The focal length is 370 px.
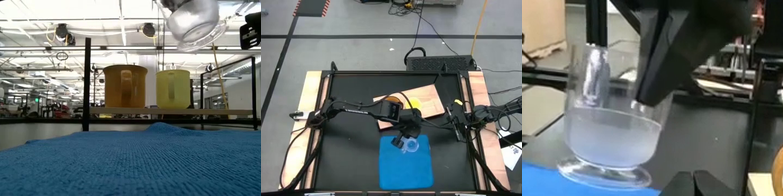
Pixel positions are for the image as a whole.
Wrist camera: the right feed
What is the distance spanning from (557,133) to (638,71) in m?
0.413

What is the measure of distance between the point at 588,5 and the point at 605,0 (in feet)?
0.115

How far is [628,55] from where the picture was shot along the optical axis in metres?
0.217

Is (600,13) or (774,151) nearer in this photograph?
(774,151)

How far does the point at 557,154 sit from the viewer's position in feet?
1.729

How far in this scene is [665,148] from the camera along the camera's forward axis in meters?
0.563

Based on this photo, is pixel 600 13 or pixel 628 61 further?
pixel 600 13

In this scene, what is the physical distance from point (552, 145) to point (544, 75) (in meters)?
0.312

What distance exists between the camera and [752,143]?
57.2cm

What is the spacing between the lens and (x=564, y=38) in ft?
12.811

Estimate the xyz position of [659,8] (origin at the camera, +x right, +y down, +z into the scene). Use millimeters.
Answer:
(4, -53, 221)

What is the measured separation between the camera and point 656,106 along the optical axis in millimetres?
222

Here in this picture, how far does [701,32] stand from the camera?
0.697ft

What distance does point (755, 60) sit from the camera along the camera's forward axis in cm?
69.1

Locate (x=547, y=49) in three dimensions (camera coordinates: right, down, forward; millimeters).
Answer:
(-1073, -494, 3723)

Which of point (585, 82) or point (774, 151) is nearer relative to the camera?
point (585, 82)

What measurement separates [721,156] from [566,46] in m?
3.582
